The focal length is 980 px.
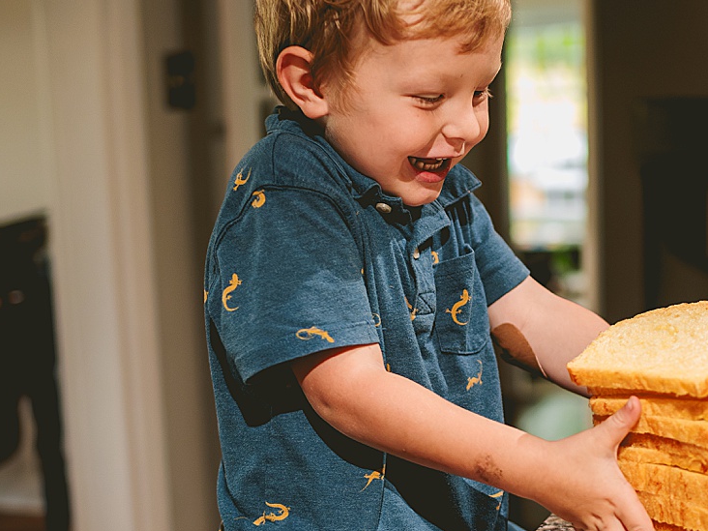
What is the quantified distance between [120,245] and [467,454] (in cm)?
207

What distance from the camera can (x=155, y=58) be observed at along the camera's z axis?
2803 mm

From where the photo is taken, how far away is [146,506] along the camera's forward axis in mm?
2797

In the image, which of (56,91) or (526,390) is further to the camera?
(526,390)

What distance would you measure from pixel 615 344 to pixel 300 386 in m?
0.30

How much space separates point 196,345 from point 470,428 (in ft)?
7.46

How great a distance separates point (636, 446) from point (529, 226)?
26.1 ft

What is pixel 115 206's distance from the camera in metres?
2.71

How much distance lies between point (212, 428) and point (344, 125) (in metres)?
2.20

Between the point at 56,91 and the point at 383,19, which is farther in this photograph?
the point at 56,91

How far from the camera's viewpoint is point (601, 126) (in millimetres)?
2401

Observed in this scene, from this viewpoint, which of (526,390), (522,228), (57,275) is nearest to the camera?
(57,275)

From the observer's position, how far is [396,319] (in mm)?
986

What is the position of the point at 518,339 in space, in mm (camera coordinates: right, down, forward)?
(204, 92, 1199)

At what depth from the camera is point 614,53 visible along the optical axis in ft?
7.79

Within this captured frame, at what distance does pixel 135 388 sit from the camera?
9.06ft

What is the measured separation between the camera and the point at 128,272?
274 centimetres

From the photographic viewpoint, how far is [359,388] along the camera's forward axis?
84 centimetres

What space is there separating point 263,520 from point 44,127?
2.01m

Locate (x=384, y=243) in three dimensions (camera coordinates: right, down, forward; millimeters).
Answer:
(32, -22, 995)

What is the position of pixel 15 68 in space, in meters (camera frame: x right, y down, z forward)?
(-1.38, -0.81, 4.34)

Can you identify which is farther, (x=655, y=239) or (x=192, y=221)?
(x=192, y=221)

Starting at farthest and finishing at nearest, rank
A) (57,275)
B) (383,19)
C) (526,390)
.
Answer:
(526,390) → (57,275) → (383,19)
